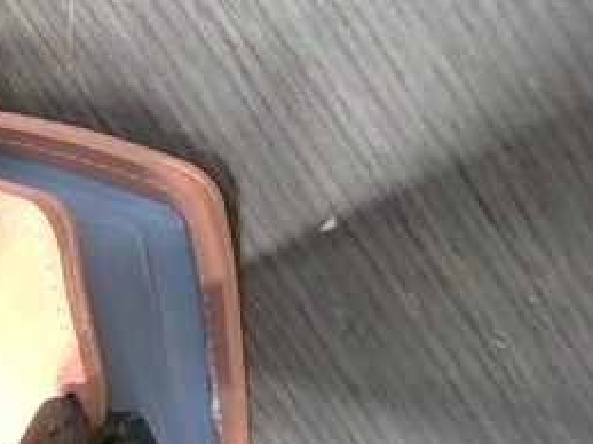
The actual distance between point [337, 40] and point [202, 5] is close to 19 mm.
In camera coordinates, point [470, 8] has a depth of 104 mm.
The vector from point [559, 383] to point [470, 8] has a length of 45 mm.
